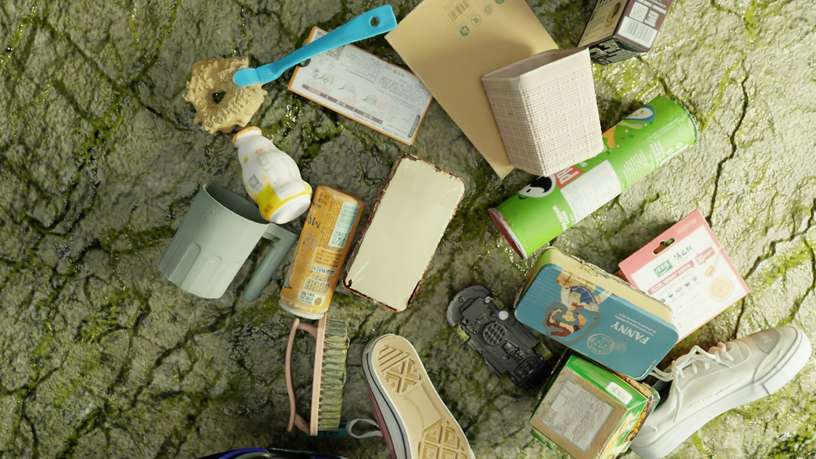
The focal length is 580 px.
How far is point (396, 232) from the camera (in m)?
0.621
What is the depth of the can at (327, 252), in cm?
67.0
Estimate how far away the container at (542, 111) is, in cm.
62.1
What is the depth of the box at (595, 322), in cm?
67.4
